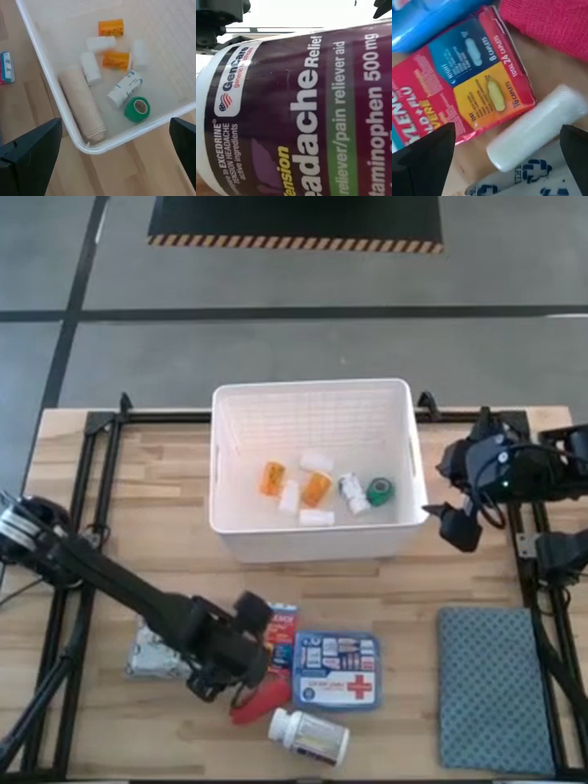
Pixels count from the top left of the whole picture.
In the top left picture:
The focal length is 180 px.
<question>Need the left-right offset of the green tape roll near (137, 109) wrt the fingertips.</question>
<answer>Looks like 6.1 cm to the right.</answer>
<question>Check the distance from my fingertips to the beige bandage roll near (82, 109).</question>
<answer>Distance is 25.8 cm.</answer>
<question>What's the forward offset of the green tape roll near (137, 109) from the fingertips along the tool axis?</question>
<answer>Looks like 25.4 cm.</answer>
